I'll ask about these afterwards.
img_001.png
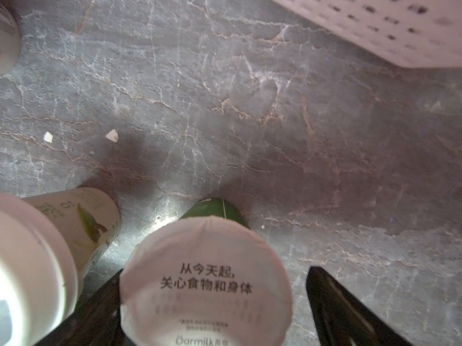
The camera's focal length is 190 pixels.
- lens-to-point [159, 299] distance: 8 cm
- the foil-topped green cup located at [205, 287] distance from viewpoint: 8 cm
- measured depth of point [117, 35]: 13 cm
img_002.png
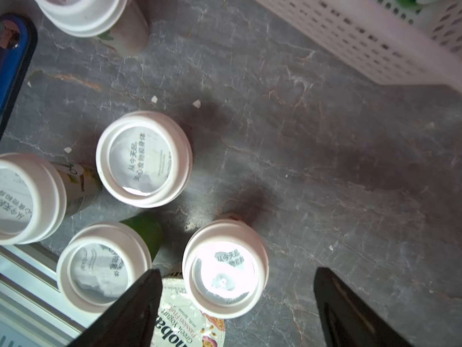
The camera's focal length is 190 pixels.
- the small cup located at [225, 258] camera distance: 16 cm
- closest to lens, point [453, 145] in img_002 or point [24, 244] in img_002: Point [453, 145] in img_002
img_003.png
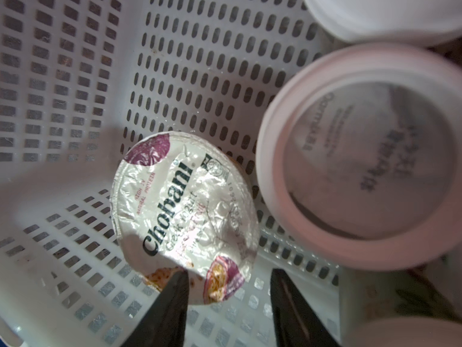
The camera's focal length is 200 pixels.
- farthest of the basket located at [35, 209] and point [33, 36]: The basket located at [35, 209]
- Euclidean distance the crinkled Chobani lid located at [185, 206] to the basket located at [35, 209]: 13 cm
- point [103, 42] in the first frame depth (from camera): 13 cm
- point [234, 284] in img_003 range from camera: 11 cm
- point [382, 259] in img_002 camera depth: 23 cm
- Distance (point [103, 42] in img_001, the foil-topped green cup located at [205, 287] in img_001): 16 cm
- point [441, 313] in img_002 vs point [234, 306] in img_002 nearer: Point [234, 306] in img_002
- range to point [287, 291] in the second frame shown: 24 cm
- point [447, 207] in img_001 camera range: 15 cm
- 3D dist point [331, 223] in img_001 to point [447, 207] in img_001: 8 cm
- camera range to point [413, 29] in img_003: 6 cm
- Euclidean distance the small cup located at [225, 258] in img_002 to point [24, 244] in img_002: 27 cm
